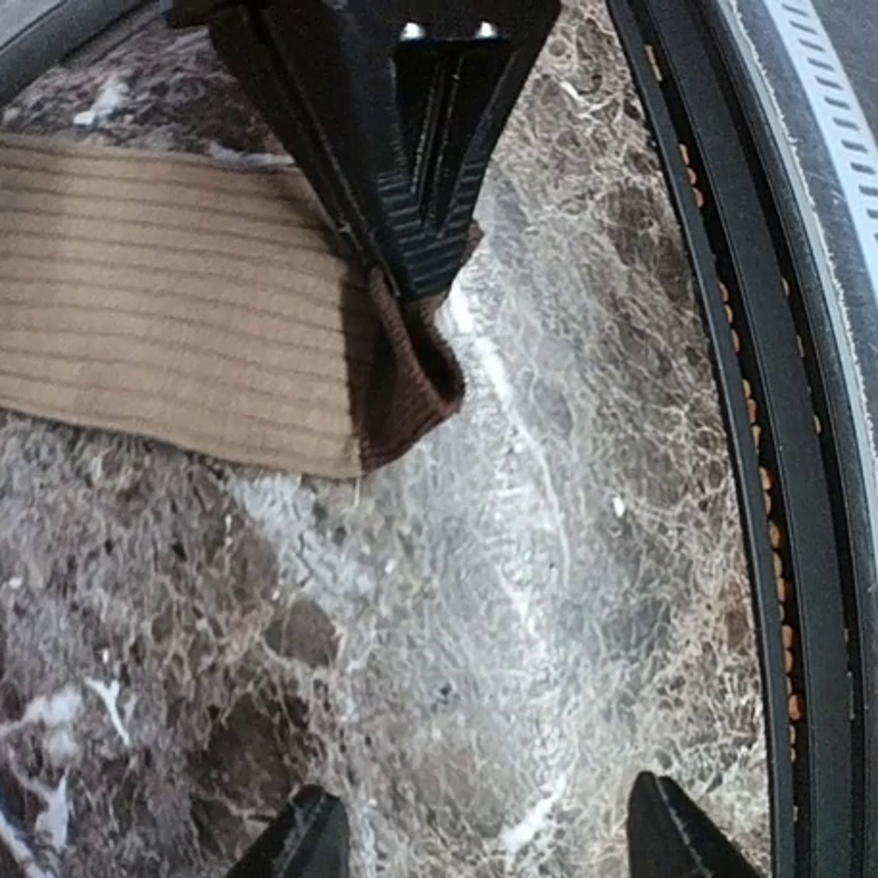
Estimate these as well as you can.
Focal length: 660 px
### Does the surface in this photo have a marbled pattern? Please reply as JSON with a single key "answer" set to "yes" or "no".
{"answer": "yes"}

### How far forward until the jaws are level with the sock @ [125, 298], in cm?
8.4 cm

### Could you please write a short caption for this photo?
A black gripper holds one end of a piece of ribbed fabric above a marbled surface.

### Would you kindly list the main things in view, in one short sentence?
In view are a ribbed tan and brown fabric item, black gripper parts, a marbled surface and a curved black edge.

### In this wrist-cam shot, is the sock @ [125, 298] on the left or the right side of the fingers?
left

